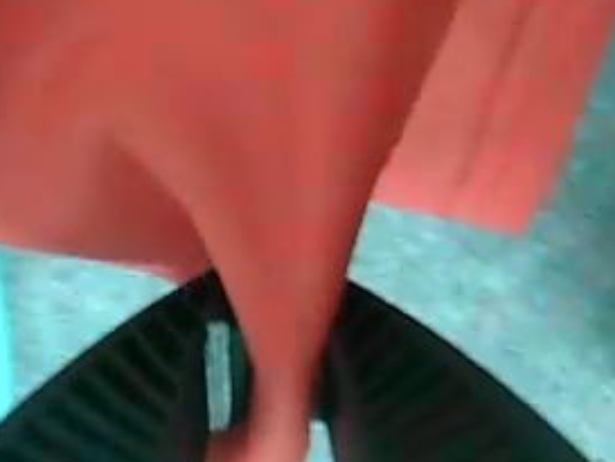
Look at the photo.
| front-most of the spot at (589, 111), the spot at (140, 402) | The spot at (140, 402). |
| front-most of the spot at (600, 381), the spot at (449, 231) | The spot at (449, 231). |
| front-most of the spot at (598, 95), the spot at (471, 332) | The spot at (598, 95). |
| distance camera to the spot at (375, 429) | 4.2 inches. |
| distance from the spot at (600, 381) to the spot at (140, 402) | 6.5 inches. |
